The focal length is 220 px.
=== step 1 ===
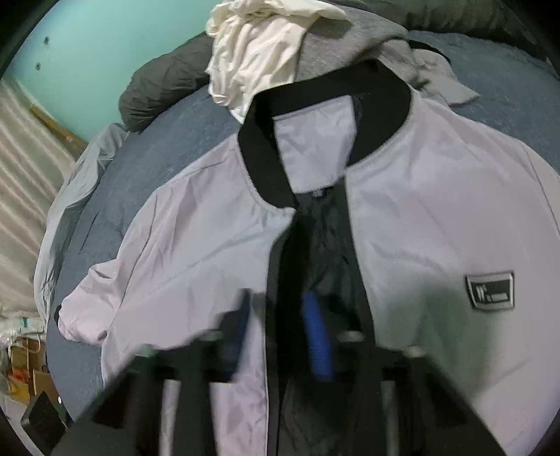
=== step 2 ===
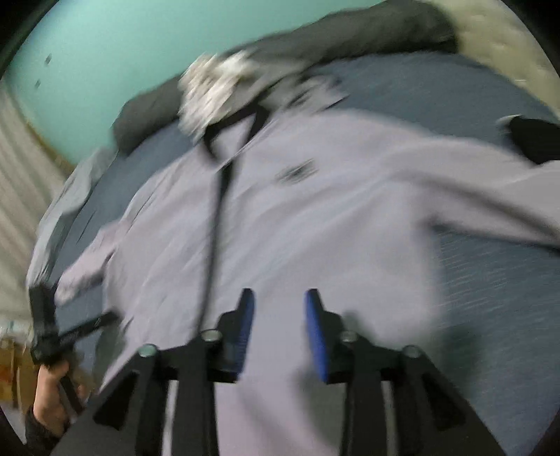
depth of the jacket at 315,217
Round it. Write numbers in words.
nineteen centimetres
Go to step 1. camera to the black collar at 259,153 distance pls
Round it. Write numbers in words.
twenty-one centimetres
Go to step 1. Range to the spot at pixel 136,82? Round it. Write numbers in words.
fifty-four centimetres
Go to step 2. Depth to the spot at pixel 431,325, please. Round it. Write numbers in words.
thirteen centimetres
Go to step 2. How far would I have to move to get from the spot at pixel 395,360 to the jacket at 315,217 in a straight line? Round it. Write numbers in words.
fourteen centimetres
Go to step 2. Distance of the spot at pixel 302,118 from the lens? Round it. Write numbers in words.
twenty-eight centimetres
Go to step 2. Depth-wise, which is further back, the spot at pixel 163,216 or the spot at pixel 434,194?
the spot at pixel 163,216
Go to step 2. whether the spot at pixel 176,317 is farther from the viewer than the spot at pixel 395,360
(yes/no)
yes
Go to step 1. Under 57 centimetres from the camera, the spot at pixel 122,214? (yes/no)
yes
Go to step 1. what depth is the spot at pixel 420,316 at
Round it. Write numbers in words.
ten centimetres
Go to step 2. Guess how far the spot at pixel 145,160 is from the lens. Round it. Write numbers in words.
thirty-nine centimetres
